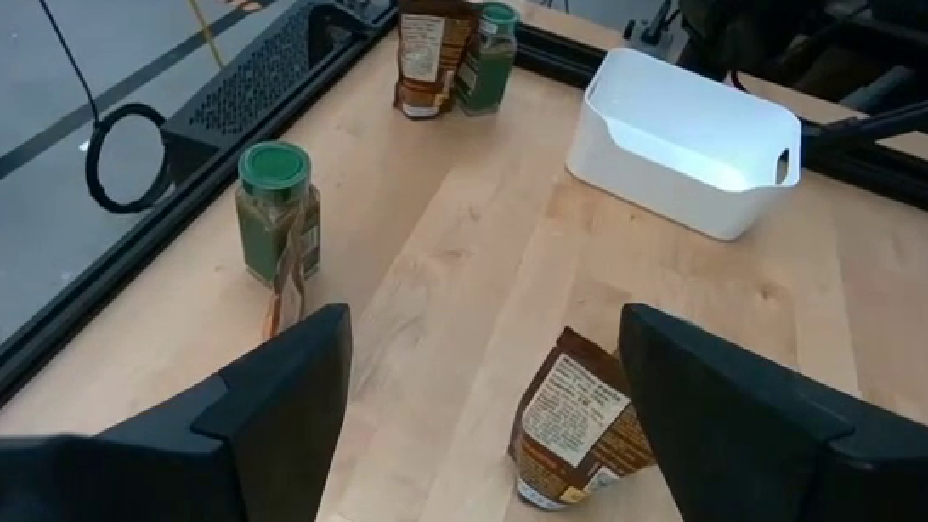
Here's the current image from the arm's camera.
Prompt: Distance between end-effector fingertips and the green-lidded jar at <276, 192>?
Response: 25.2 centimeters.

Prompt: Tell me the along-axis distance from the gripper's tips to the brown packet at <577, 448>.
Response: 14.7 centimeters.

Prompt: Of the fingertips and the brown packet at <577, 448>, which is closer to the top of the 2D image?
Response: The fingertips.

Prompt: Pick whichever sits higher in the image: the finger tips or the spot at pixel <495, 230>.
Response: The spot at pixel <495, 230>.

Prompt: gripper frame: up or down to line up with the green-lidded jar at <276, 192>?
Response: Down.

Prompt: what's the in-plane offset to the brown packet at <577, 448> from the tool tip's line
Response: Right 6.8 centimeters and down 15.3 centimeters.

